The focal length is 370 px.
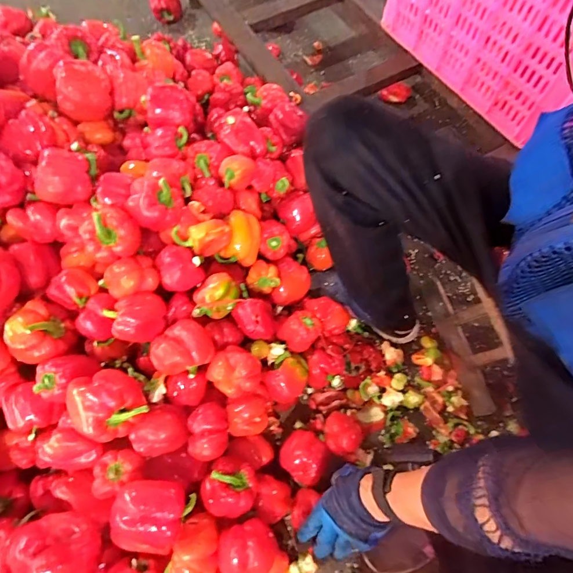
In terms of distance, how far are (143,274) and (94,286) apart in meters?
0.094

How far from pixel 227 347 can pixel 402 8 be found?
0.893 meters

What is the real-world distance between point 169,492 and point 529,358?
1.558ft

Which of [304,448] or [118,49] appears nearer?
[304,448]

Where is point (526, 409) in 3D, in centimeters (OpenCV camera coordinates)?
(23.7, 12.1, 36.3)

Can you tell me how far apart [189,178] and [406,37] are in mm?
666

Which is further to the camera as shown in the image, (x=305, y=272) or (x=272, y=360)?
(x=305, y=272)

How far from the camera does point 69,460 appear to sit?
52.9cm

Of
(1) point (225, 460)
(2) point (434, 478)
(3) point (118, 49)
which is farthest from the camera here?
(3) point (118, 49)

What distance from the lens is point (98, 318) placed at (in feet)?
1.866

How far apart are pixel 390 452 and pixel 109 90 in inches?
32.98

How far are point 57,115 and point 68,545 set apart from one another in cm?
71.6

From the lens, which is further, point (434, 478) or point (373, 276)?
point (373, 276)

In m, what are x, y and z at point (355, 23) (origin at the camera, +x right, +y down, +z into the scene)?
(0.228, -0.864, 1.208)

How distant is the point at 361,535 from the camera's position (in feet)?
1.604

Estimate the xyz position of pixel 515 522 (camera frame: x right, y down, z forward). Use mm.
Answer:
(166, 172, 268)

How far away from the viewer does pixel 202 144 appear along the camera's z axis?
67.1 cm

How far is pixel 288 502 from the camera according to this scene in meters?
0.572

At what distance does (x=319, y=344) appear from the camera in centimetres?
66.9

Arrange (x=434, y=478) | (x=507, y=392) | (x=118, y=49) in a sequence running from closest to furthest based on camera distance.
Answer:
(x=434, y=478) < (x=507, y=392) < (x=118, y=49)

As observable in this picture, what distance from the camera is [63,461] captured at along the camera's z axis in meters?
0.525

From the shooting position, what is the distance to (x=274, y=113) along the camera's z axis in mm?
771

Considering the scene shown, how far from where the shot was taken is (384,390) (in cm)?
67.8
